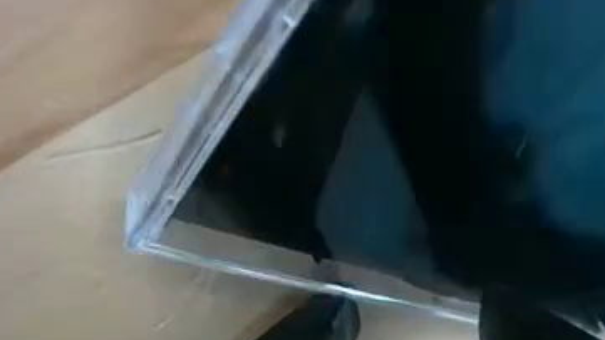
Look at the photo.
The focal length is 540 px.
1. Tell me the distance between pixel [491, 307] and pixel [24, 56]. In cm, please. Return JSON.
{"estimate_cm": 8.3}
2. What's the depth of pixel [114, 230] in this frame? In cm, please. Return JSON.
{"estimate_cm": 8.4}
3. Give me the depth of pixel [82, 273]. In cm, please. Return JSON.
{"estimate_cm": 8.1}
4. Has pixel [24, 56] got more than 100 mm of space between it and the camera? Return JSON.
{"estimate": false}
